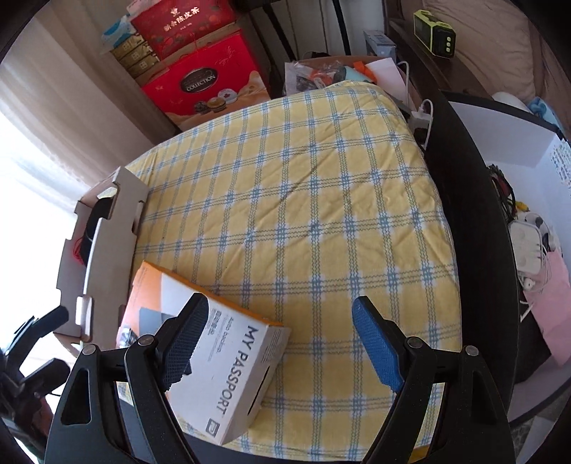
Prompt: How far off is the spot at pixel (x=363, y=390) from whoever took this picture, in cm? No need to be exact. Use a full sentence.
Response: Relative to the camera, the spot at pixel (x=363, y=390) sits at a depth of 12 centimetres.

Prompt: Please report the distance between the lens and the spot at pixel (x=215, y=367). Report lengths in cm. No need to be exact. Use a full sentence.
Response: The spot at pixel (x=215, y=367) appears at a camera distance of 12 centimetres.

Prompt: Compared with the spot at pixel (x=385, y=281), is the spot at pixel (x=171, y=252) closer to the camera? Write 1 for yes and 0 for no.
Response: 0

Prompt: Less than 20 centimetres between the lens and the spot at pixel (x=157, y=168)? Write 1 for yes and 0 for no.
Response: 0

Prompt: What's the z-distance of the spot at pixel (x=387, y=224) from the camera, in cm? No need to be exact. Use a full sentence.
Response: The z-distance from the camera to the spot at pixel (x=387, y=224) is 16 centimetres.

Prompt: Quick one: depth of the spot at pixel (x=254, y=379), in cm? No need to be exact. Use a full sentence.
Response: The depth of the spot at pixel (x=254, y=379) is 12 centimetres.

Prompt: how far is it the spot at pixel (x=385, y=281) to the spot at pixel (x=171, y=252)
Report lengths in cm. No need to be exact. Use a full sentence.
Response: Measured point to point, the spot at pixel (x=385, y=281) and the spot at pixel (x=171, y=252) are 21 centimetres apart.

